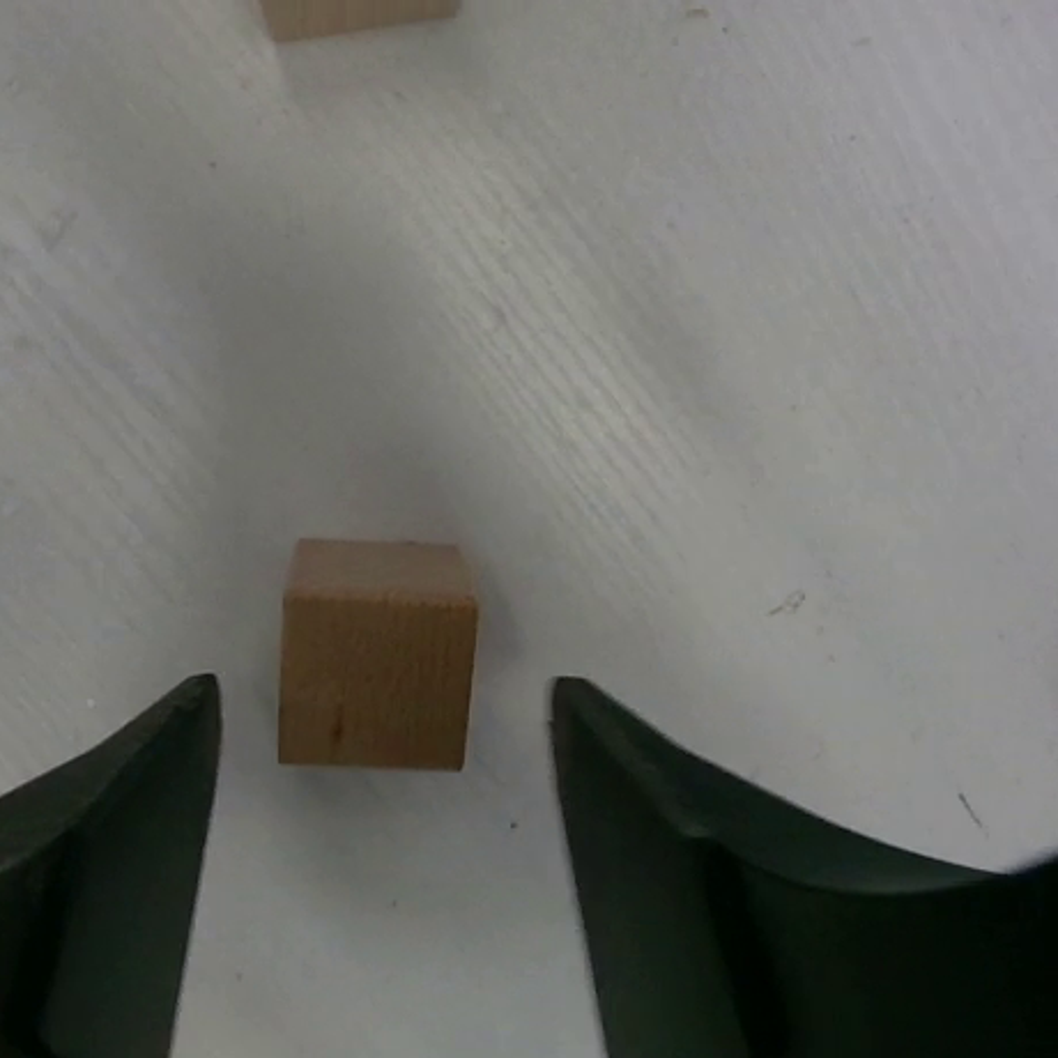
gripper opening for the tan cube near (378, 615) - 2.8 cm
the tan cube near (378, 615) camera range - 13.4 cm
